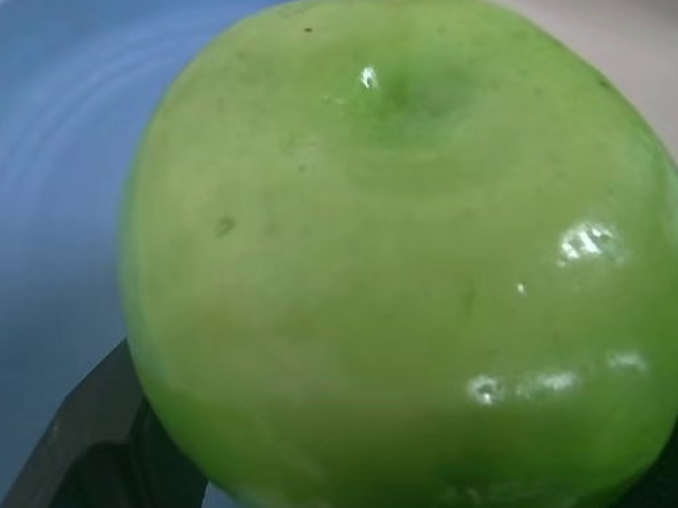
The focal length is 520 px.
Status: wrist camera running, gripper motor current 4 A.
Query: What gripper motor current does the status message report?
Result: 4 A
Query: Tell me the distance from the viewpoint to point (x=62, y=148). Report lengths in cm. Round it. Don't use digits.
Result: Thirteen centimetres
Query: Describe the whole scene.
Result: A round, glossy green fruit that looks like an apple fills most of the view. Behind it is a smooth blue surface, with a pale area at the upper right. Dark parts, likely the gripper, show at the bottom corners.
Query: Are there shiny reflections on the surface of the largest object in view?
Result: Yes, several bright reflections show on its surface.
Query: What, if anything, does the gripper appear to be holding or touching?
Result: It appears to be at a round green fruit that looks like an apple, though contact isn't fully clear.
